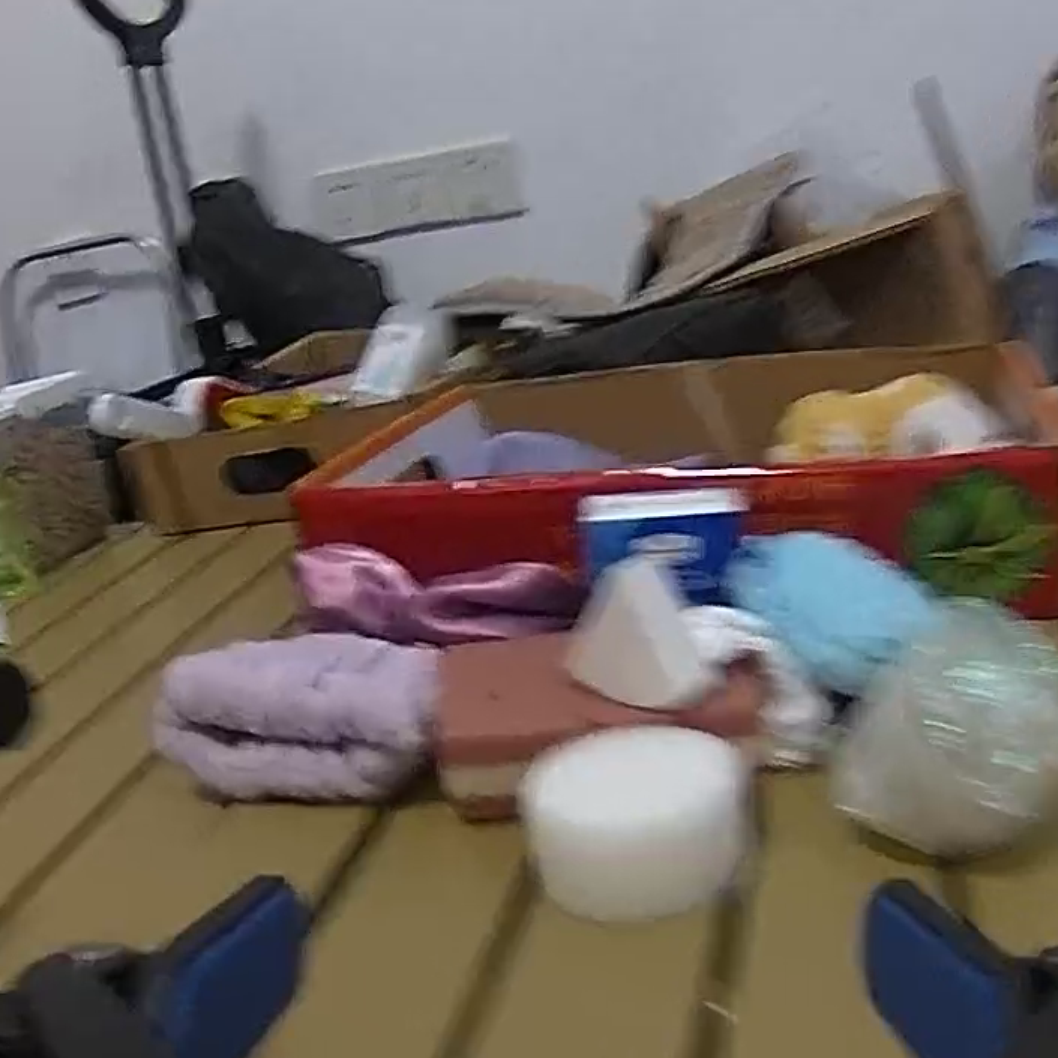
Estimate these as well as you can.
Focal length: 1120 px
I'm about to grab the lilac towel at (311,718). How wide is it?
5.4 cm
